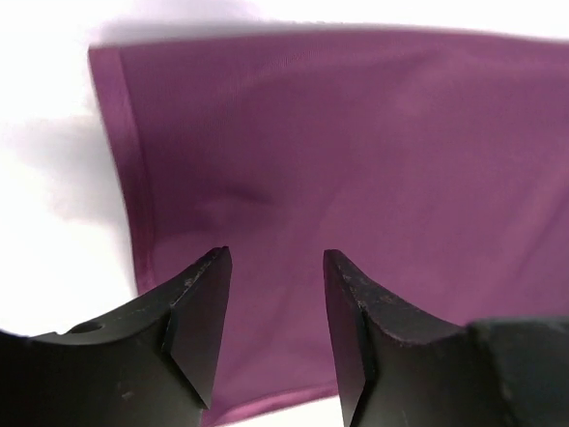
1. Between the point at (370, 316) and the point at (344, 349), which is at greater depth? Answer in a sentence.
Of the point at (370, 316) and the point at (344, 349), the one sitting further away is the point at (344, 349).
2. Between the point at (124, 182) and the point at (41, 30), which is at greater depth? Answer in a sentence.
Of the point at (124, 182) and the point at (41, 30), the one sitting further away is the point at (124, 182).
3. Between the point at (170, 102) and the point at (285, 156), which is at greater depth? Answer in a sentence.
Of the point at (170, 102) and the point at (285, 156), the one sitting further away is the point at (285, 156).
4. Quick one: depth of the point at (46, 233)? Answer in a sentence.
The point at (46, 233) has a depth from the camera of 145 millimetres.
5. The point at (46, 233) from the point at (344, 349), distance? Answer in a sentence.
From the point at (46, 233) to the point at (344, 349) it is 120 millimetres.
